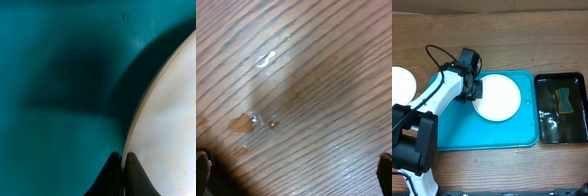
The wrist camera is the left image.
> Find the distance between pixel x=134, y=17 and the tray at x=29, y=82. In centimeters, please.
7.4 centimeters.
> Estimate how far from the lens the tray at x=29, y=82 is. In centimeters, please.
11.5 centimeters.
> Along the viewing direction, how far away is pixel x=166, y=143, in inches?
4.0 inches.
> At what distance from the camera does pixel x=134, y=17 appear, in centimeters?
10.1 centimeters.
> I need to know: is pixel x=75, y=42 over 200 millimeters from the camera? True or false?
False.
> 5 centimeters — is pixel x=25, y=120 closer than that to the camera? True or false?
False.
